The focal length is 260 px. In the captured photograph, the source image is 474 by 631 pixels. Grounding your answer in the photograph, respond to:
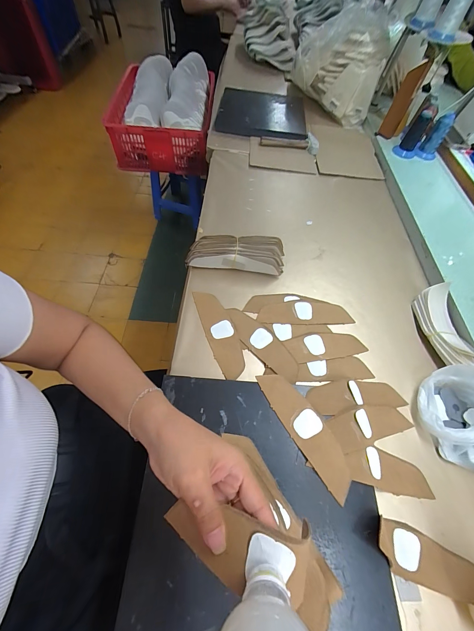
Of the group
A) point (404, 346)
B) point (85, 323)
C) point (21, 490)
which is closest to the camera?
point (21, 490)

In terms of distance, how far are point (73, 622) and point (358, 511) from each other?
0.415 meters

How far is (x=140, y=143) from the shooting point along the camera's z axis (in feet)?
3.455

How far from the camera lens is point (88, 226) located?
67.07 inches

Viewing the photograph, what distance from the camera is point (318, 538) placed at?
31.5cm

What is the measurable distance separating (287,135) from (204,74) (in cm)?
75.1

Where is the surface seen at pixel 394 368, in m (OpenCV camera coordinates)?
(0.281, 0.095, 0.464)

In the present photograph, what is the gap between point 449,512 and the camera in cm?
35.9

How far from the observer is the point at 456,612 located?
0.306 m

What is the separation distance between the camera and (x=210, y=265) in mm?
541

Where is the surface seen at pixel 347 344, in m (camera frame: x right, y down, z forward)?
(0.205, 0.055, 0.482)

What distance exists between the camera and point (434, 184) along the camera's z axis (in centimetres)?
86.5

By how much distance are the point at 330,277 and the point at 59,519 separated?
58.7 centimetres

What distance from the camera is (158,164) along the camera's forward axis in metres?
1.132

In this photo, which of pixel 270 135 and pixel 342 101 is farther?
pixel 342 101

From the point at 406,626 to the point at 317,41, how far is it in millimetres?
1431

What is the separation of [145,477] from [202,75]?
161.4 centimetres

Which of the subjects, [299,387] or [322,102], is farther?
[322,102]

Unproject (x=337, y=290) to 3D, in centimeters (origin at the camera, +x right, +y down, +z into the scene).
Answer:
(21.2, -5.3, 54.8)

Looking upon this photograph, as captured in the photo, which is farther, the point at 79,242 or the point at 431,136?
the point at 79,242

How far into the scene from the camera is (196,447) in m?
0.217

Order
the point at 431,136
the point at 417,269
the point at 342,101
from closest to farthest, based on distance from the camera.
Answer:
1. the point at 417,269
2. the point at 431,136
3. the point at 342,101

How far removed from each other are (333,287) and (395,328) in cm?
14.3
